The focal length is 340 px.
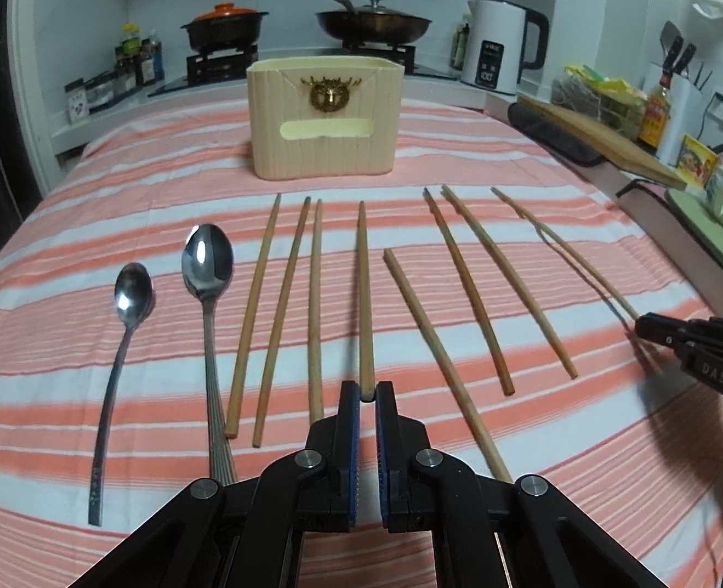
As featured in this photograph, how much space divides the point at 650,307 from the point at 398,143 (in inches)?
14.48

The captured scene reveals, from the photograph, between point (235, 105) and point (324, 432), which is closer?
point (324, 432)

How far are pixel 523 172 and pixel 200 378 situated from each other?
43.7 cm

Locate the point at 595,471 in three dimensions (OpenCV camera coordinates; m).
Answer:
(0.131, 0.097, 0.136)

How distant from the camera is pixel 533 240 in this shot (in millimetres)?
288

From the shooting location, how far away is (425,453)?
8.0 cm

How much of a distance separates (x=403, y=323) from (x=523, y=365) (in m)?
0.08

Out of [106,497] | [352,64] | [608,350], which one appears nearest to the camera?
[106,497]

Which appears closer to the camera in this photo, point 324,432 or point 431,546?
point 324,432

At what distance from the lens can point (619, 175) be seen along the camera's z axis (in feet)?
1.12

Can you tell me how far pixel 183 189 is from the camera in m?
0.33

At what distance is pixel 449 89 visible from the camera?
24.45 inches

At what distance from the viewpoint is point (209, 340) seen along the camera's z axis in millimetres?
188

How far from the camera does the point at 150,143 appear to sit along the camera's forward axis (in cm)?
45.1

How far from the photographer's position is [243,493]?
0.223ft

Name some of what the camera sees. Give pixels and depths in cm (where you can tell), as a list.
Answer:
- small spoon (133, 293): 19.3 cm
- pot (223, 25)
- large spoon (208, 293): 21.3 cm
- white kettle (499, 43): 54.9 cm
- cream utensil holder (323, 117): 30.3 cm
- pan (371, 22): 63.0 cm

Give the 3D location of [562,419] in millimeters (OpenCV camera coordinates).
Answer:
(116, 71, 161)

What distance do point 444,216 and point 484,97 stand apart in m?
0.54
